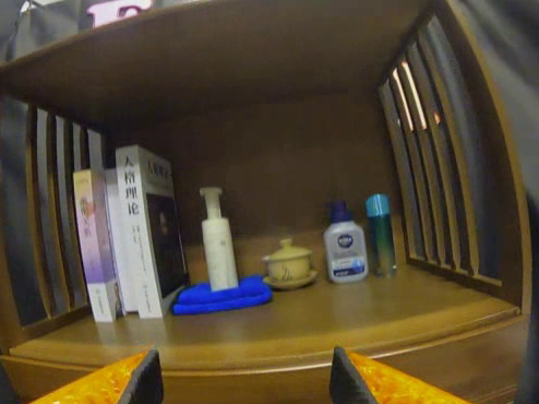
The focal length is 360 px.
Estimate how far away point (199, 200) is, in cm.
64.7
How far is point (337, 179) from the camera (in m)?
0.623
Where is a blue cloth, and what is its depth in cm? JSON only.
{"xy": [196, 301], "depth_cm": 46.1}
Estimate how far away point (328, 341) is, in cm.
30.0
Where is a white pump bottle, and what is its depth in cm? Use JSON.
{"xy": [216, 225], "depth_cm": 53.9}
